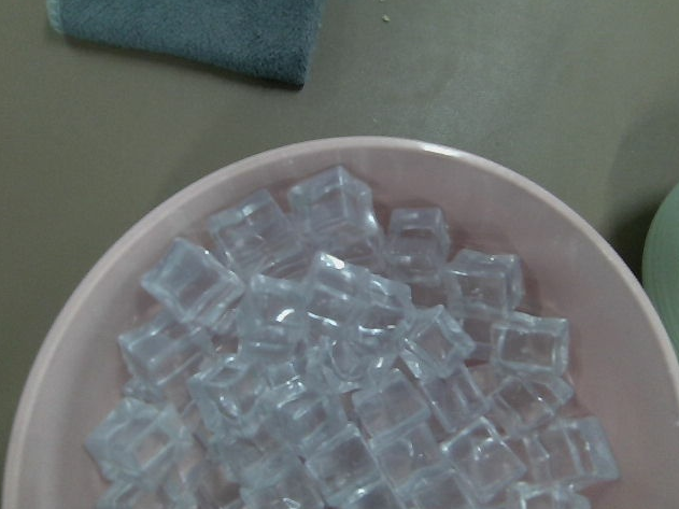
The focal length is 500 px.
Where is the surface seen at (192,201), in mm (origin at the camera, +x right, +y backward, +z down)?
(-46, -154, -16)

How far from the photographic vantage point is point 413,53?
264 mm

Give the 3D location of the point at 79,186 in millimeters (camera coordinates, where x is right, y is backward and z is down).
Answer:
(-124, -236, -32)

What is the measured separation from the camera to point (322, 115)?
254mm

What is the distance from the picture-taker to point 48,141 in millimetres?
236

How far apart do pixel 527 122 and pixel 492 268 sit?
0.118m

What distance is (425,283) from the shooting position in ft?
0.641

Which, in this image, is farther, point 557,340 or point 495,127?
point 495,127

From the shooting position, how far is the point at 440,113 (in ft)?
0.862

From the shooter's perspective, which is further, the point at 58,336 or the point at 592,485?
the point at 592,485

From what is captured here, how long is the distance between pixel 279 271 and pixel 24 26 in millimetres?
185

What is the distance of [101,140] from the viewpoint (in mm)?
239

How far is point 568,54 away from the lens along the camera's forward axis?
276 mm

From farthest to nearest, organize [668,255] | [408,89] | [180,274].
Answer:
[408,89], [668,255], [180,274]

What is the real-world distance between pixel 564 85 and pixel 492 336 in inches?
6.36

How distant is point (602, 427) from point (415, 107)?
0.562 feet

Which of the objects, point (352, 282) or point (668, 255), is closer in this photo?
point (352, 282)

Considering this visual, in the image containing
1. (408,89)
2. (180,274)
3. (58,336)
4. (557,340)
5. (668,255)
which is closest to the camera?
(58,336)

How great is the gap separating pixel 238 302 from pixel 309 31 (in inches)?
5.67

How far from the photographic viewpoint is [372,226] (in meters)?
0.182

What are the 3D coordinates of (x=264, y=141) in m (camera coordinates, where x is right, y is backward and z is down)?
(-0.038, -0.249, -0.057)

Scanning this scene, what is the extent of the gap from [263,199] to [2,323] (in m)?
0.148

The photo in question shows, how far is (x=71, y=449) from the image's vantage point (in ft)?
0.507
